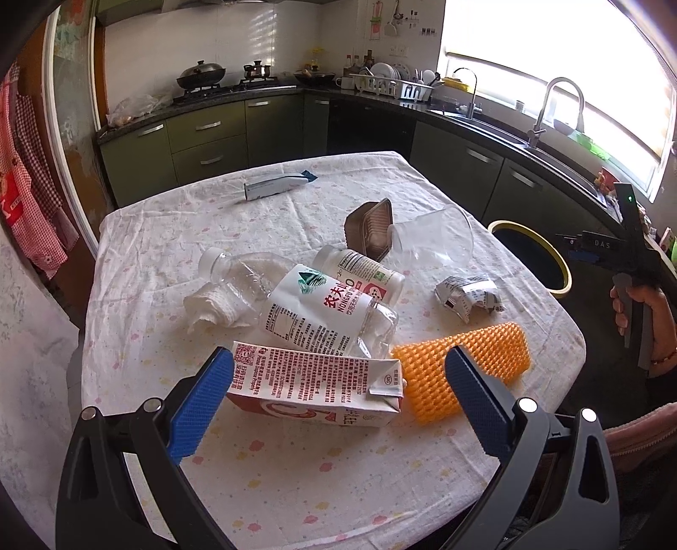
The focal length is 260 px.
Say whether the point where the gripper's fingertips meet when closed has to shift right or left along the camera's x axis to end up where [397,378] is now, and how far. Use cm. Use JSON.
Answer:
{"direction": "right", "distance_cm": 3.8}

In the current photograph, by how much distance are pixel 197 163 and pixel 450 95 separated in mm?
1500

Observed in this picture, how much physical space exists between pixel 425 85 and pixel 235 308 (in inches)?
61.53

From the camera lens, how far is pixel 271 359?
6.11 inches

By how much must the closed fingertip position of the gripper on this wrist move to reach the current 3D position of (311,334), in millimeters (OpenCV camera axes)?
(-16, 2, 40)

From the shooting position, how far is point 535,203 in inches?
25.35

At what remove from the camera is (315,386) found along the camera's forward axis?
14.9 centimetres

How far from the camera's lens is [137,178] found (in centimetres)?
103.4

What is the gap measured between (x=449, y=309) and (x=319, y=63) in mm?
2188

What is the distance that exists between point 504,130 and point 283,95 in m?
1.264

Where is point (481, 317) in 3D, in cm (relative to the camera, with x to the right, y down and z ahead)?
(15.9, 4.2, 25.0)

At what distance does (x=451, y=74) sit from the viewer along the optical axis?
1.067 meters

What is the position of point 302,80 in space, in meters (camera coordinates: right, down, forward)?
(-0.231, -1.387, 1.417)

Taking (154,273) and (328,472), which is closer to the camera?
(328,472)

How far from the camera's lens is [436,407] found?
16.7cm

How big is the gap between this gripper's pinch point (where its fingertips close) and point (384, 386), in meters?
0.046

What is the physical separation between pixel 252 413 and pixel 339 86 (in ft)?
6.012

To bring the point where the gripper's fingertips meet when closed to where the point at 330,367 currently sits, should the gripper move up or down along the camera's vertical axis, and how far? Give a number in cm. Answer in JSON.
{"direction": "down", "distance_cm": 2.0}

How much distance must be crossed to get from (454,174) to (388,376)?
947 mm

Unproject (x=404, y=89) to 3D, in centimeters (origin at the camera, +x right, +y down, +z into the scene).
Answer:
(36.0, -99.6, 107.1)

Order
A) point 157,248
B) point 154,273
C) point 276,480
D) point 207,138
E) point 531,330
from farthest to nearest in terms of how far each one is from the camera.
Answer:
point 207,138 → point 157,248 → point 154,273 → point 531,330 → point 276,480

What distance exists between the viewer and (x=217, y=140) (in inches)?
48.07

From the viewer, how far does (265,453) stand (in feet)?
0.503

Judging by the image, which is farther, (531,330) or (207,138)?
(207,138)

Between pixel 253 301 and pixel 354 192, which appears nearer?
pixel 253 301

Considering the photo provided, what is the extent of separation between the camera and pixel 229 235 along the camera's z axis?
0.321m

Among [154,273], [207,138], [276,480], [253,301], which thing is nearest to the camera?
[276,480]
